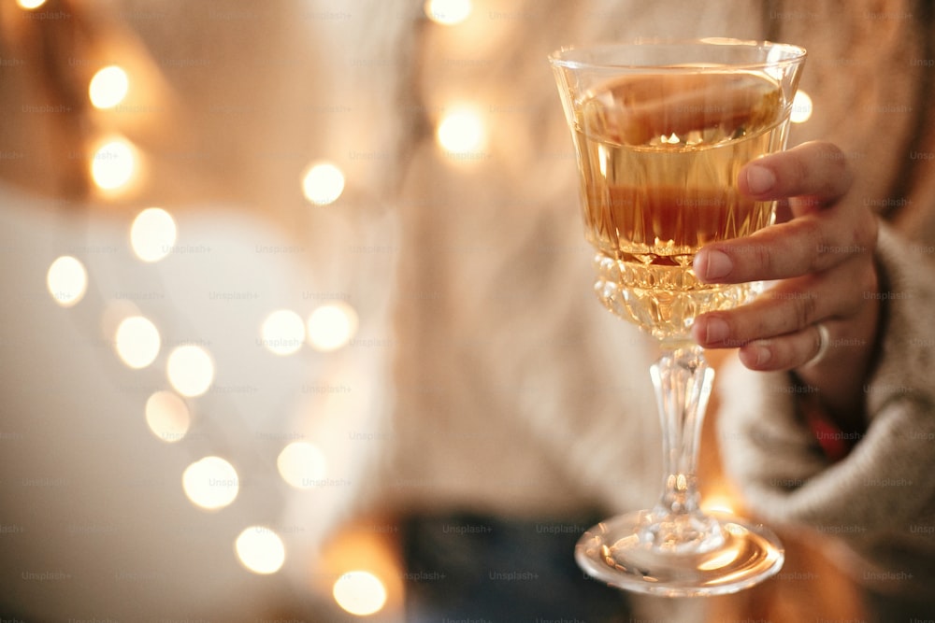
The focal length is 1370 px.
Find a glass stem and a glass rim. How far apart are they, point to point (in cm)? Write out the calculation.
Glass stem: at (682, 426), depth ≈ 45.2 cm
Glass rim: at (703, 43), depth ≈ 45.0 cm
Difference in the image plane ≈ 12.6 cm
Depth difference = 45.2 - 45.0 = 0.2 cm
Straight-line distance = √(difference in the image plane² + depth difference²) = √(12.6² + 0.2²) = 12.6 cm
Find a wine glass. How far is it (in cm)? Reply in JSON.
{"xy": [650, 277], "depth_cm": 43.2}
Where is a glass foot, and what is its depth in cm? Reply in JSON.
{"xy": [680, 563], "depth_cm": 43.2}
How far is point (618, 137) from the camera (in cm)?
41.3
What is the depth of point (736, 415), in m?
0.537
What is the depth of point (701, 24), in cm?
59.7
